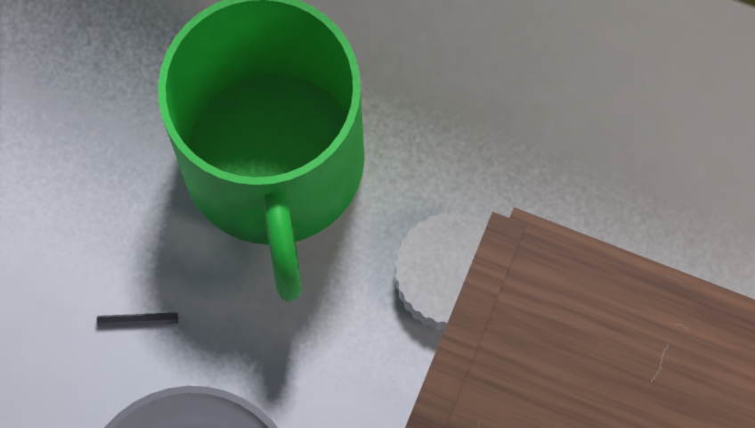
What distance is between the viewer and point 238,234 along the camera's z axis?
2.804 feet

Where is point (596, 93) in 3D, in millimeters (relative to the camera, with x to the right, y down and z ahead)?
(97, -53, 878)

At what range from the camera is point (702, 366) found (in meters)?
0.533

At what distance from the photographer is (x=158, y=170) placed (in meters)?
0.871

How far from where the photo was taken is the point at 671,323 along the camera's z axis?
1.760 feet

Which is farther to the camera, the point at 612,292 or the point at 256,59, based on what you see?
the point at 256,59

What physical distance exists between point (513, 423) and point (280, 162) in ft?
1.166

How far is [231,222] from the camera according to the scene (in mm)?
838

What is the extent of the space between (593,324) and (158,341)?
34.9 centimetres

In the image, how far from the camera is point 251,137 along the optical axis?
0.870 m

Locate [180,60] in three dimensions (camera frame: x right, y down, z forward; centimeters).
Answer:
(-8.0, -6.2, 80.3)

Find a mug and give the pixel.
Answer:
(265,122)

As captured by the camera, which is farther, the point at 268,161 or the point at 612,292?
the point at 268,161

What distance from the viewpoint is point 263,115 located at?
873 mm

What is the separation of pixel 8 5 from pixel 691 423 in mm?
467

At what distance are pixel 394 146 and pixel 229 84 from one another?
0.256ft

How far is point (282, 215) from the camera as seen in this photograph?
78.2cm
